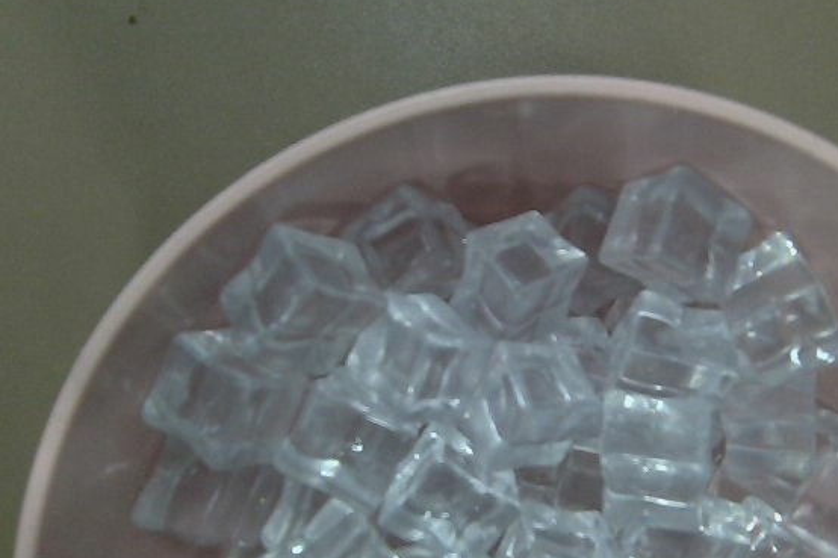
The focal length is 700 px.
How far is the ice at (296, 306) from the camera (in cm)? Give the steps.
True span ~ 3.0 cm
Edge pixels: (258, 356), (346, 243)
Apparent span = sqrt((346 - 258)**2 + (356 - 243)**2) = 143 px
Distance = focal length * true span / apparent span = 700 * 3.0 / 143 = 14.7 cm
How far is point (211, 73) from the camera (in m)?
0.22
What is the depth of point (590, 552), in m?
0.17
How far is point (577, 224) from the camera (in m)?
0.16
